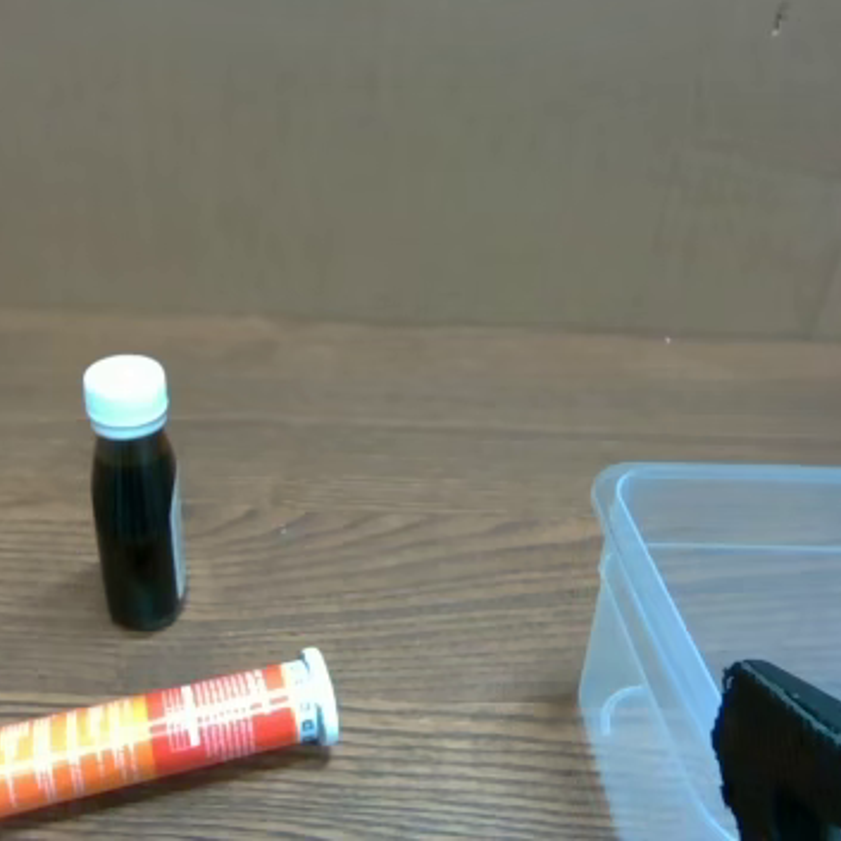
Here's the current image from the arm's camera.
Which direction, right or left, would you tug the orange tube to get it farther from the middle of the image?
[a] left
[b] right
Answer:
a
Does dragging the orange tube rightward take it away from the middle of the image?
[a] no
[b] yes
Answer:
a
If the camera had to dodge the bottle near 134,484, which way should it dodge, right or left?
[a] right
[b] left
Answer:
a
